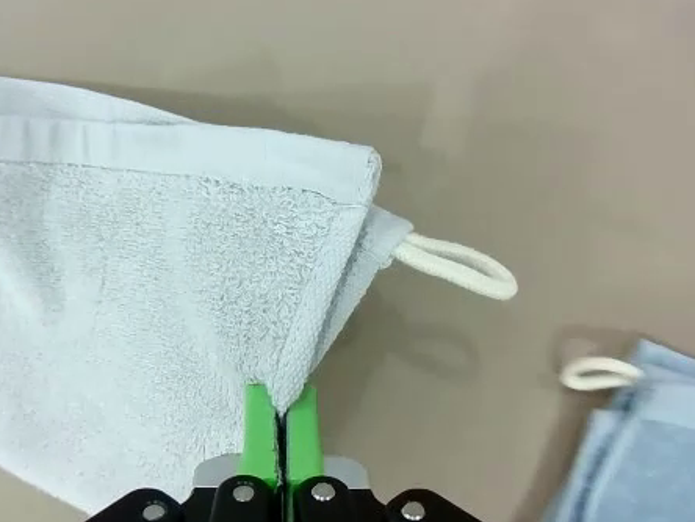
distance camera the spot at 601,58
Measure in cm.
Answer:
~19.9 cm
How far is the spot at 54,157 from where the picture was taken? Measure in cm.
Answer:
~19.2 cm
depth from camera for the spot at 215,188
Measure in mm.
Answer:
~172 mm
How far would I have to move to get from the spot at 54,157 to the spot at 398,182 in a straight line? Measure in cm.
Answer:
~13.1 cm
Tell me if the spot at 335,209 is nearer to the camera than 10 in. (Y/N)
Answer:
Y
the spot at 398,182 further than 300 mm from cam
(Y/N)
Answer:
N
